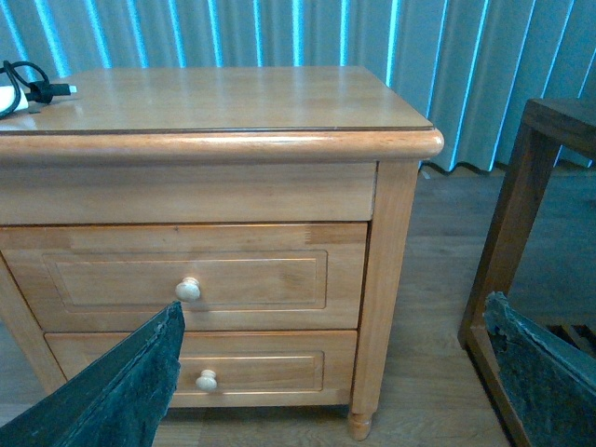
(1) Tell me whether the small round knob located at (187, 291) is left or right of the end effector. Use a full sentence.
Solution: Relative to my fingers, the small round knob located at (187, 291) is on my left.
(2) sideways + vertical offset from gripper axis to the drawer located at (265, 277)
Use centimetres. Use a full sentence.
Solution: In the gripper's frame, pointing the fingers straight at the drawer located at (265, 277) calls for a shift of 4.4 cm to the left and 17.3 cm down.
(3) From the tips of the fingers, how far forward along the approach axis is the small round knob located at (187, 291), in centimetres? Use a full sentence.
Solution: Along the tool axis, the small round knob located at (187, 291) sits beyond the tool tip by 22.0 cm.
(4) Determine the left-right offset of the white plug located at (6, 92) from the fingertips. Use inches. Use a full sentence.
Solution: Seen from the wrist camera, the white plug located at (6, 92) is offset from the fingertips by 11.3 in to the left.
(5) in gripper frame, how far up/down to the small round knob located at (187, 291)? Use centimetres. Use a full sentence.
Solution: The up/down move of the end effector in its own frame that lines it up with the small round knob located at (187, 291) is 17.6 cm down.
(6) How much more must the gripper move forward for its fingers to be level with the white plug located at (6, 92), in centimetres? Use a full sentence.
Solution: In the gripper's forward direction, the gap from the tips to the white plug located at (6, 92) measures 29.2 cm.
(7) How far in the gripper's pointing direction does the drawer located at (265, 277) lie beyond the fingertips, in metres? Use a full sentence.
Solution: In the gripper's forward direction, the gap from the tips to the drawer located at (265, 277) measures 0.239 m.
